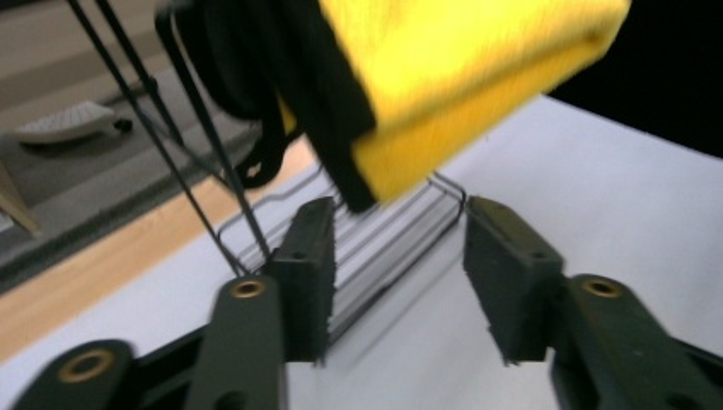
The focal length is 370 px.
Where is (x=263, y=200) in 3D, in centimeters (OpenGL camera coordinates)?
(-10.8, 0.4, -41.1)

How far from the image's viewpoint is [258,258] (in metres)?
0.360

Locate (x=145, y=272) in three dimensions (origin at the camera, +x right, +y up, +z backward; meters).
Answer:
(-0.208, -0.066, -0.356)

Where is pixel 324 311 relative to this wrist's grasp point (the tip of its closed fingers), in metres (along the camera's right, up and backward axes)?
(-0.018, -0.017, 0.032)

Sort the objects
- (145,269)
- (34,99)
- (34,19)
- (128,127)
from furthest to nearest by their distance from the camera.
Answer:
(128,127), (34,99), (34,19), (145,269)

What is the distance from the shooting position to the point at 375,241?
368 millimetres

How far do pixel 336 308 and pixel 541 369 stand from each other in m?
0.167

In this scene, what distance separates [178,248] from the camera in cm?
38.9

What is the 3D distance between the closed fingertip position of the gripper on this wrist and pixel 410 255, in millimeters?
249

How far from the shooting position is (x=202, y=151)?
1412 mm

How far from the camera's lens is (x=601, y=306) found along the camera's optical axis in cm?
6.0

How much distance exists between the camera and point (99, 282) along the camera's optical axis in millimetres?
365

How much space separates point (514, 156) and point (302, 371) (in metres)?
0.339

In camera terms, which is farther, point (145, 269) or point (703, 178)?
point (703, 178)

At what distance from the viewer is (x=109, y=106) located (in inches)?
64.62

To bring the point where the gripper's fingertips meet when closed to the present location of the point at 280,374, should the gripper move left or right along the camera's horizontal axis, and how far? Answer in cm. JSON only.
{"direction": "left", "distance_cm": 2.2}

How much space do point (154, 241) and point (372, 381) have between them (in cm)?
27.9

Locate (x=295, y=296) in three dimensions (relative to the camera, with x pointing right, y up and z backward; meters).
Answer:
(-0.013, -0.018, -0.073)

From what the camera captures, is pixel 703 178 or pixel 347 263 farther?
pixel 703 178

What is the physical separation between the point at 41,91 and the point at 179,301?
43.36 inches

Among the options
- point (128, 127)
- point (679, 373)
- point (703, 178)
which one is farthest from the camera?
point (128, 127)

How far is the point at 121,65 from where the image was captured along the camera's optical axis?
115.0 cm

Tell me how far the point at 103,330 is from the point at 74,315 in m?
0.050

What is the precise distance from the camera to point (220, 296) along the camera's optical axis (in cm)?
6.6

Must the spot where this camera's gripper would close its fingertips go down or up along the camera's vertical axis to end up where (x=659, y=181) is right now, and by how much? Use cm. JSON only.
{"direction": "up", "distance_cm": 3.2}

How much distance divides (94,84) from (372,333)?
1.255m
